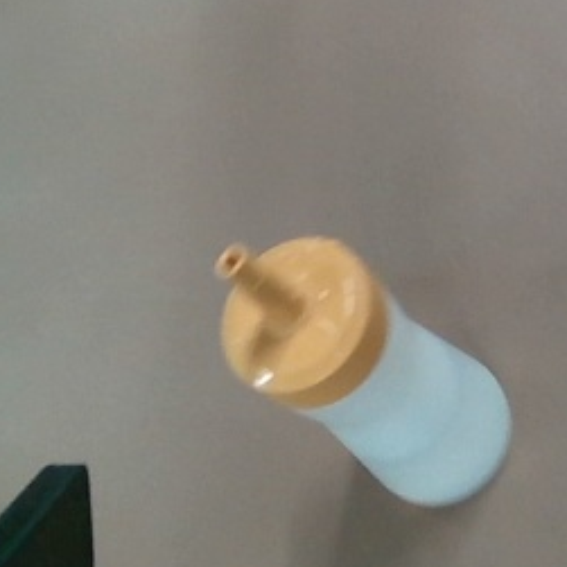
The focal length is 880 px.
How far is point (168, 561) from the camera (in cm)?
41.9
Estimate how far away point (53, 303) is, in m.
0.522
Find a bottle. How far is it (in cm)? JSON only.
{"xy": [373, 382], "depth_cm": 28.7}
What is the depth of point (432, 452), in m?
0.347
